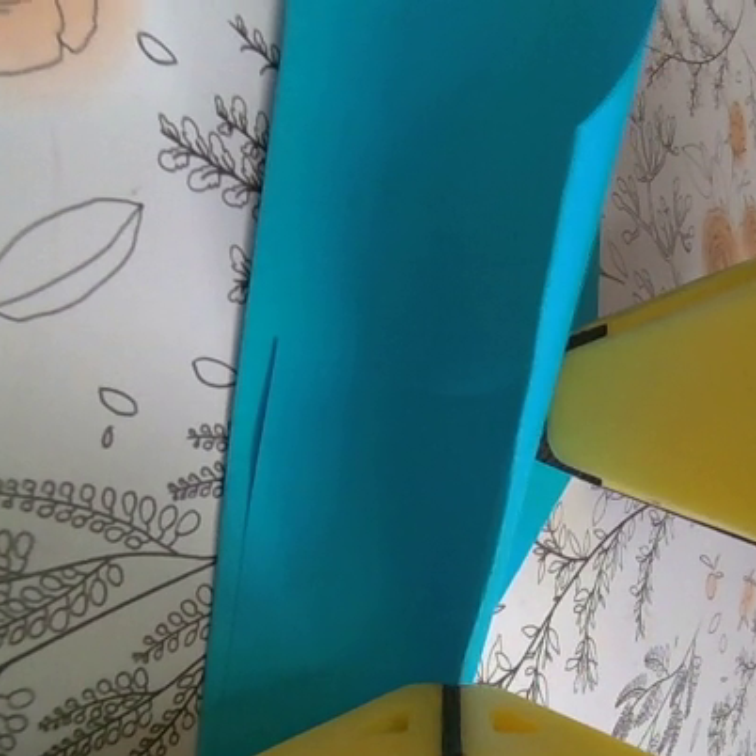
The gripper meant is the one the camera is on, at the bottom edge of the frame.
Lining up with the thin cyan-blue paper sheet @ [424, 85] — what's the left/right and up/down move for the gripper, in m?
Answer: You'd go 0.004 metres left and 0.073 metres up.
